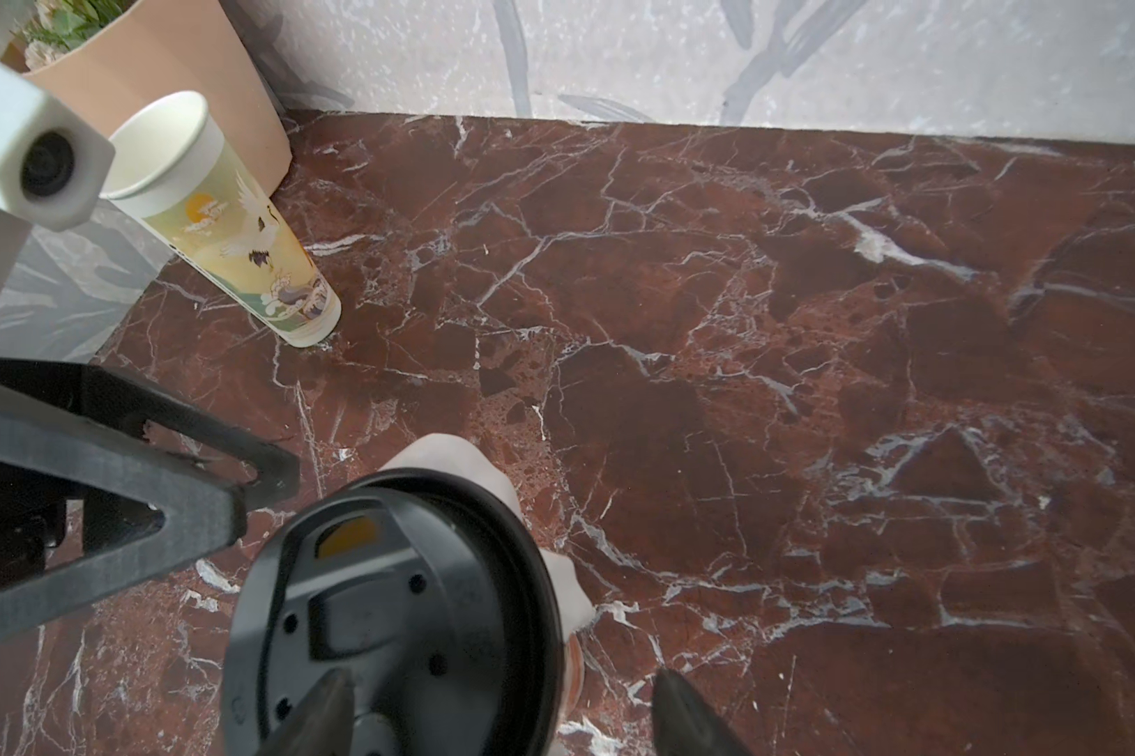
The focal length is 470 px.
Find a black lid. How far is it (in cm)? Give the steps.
Pixel: (399, 587)
Opposite edges: (232, 625), (562, 677)
Size in pixels = √((562 - 232)² + (677 - 625)²) = 334 px
True size ≈ 7.9 cm
Depth = focal length · true size / size in pixels = 470 · 7.9 / 334 = 11.1 cm
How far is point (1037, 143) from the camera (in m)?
0.309
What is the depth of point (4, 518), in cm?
14.3
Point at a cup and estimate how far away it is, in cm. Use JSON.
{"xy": [176, 178], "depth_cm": 28.4}
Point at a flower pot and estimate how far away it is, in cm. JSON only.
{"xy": [172, 47], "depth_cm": 41.3}
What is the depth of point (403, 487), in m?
0.128
